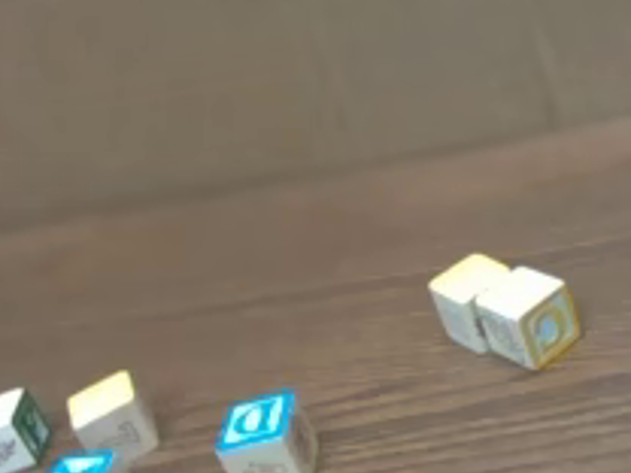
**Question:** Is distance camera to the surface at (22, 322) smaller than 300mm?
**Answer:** No.

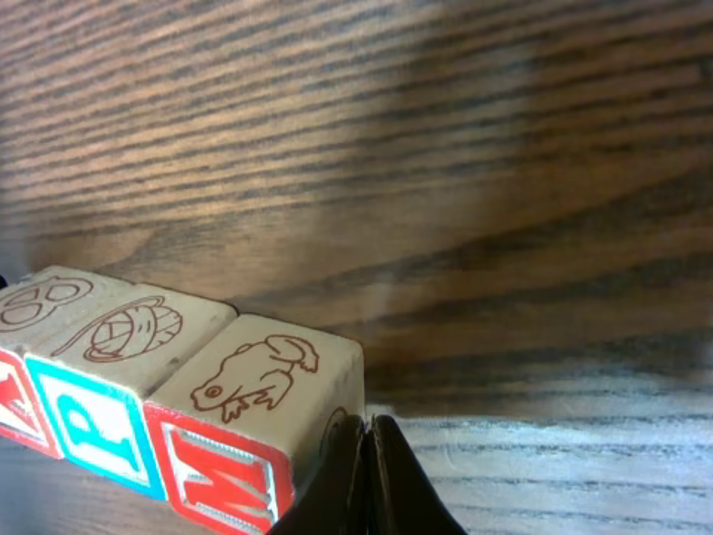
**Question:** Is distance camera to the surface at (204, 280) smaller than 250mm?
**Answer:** Yes.

